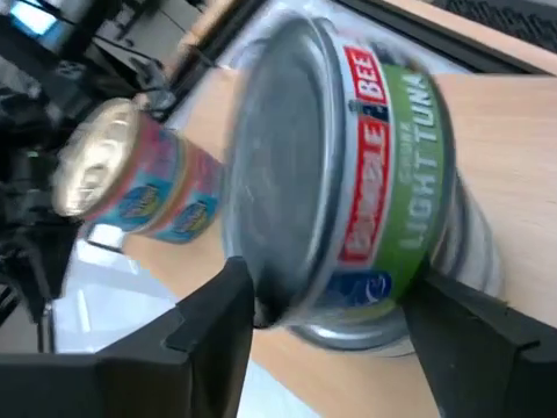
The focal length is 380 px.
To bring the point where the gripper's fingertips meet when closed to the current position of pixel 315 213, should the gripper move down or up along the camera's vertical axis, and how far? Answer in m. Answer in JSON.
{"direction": "up", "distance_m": 0.018}

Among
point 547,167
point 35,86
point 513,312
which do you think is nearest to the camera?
point 513,312

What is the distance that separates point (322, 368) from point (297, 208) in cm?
13.2

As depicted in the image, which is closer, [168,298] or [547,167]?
[547,167]

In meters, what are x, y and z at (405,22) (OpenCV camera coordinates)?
(0.146, -0.214, 0.424)

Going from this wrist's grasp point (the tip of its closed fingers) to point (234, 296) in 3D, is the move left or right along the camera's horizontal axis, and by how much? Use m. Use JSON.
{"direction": "left", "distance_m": 0.024}

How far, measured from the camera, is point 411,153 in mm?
85

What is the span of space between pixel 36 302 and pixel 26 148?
191mm

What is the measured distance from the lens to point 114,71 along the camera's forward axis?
0.783m

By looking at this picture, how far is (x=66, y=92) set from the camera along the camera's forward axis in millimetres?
600

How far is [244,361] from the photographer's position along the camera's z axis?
94 mm

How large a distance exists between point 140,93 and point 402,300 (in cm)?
71.7

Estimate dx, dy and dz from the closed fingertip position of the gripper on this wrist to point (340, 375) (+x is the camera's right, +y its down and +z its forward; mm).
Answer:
(17, 65, 78)

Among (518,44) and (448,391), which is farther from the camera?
(518,44)

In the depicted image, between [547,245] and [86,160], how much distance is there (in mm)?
273

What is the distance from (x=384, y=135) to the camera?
0.083m

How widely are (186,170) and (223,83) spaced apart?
130 millimetres

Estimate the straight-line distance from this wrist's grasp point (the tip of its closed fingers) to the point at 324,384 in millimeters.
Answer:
109

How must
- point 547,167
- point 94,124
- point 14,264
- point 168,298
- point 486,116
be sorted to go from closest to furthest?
point 547,167 < point 486,116 < point 94,124 < point 14,264 < point 168,298

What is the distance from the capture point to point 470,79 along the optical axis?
197 millimetres

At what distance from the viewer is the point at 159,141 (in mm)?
248

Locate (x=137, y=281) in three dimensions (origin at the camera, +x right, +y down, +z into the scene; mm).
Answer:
(-217, 112, 587)

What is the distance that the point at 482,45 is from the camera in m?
0.353

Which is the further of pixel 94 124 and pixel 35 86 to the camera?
pixel 35 86

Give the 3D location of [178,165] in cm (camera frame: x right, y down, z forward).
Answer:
(-6.7, -2.9, 25.5)

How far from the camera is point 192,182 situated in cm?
26.3

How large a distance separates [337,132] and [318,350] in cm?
15.1
